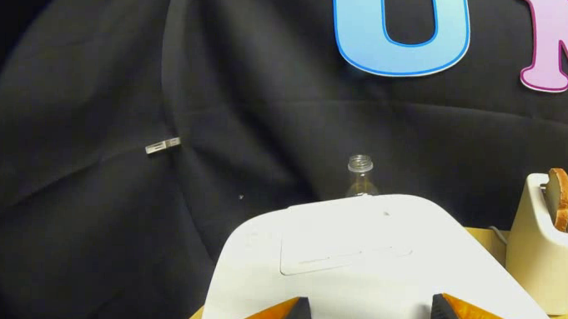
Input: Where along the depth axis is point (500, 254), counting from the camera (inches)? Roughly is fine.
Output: 13 inches
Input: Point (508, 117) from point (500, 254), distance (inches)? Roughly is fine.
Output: 12 inches
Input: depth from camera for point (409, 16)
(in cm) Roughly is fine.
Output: 43 centimeters
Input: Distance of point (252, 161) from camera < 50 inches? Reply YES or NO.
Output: YES
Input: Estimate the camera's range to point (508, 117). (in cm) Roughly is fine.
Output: 39 centimeters
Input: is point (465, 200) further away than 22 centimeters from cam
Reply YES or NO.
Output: YES
